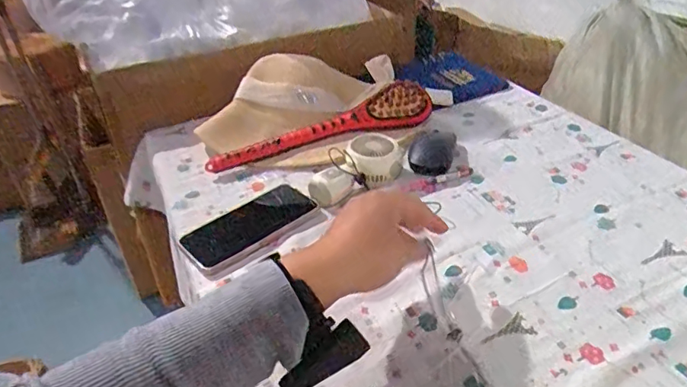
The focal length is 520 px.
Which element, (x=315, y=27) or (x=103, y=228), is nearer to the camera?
(x=315, y=27)

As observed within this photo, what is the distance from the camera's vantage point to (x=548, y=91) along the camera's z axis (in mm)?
1260

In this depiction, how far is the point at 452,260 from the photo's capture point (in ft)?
1.808

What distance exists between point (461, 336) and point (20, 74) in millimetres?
2347

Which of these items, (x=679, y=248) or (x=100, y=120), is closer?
(x=679, y=248)

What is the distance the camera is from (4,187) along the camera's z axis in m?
2.049

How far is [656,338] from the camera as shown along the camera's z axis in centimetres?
44.9

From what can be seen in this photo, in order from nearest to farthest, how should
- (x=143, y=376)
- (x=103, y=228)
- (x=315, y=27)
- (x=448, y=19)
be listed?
(x=143, y=376) < (x=315, y=27) < (x=448, y=19) < (x=103, y=228)

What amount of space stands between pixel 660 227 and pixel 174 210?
57.0 centimetres

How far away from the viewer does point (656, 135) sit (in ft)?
3.310

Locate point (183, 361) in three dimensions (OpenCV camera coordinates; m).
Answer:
(-0.104, 0.110, 0.340)

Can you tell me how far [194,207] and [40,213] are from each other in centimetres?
171.7

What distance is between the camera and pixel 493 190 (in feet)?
2.142

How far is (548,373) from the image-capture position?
42.7 cm

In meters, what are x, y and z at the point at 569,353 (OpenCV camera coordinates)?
(0.192, 0.136, 0.444)

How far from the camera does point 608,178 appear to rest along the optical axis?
661mm

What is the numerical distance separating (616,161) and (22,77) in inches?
92.24

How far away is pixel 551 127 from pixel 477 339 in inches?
17.12

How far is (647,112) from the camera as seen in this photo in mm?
1025

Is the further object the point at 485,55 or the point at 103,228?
the point at 103,228

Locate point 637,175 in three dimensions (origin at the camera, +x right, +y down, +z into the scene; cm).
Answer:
(37.3, -2.3, 66.2)

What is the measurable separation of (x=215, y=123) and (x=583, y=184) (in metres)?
0.516

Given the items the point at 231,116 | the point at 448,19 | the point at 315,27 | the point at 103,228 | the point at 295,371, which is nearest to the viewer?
the point at 295,371
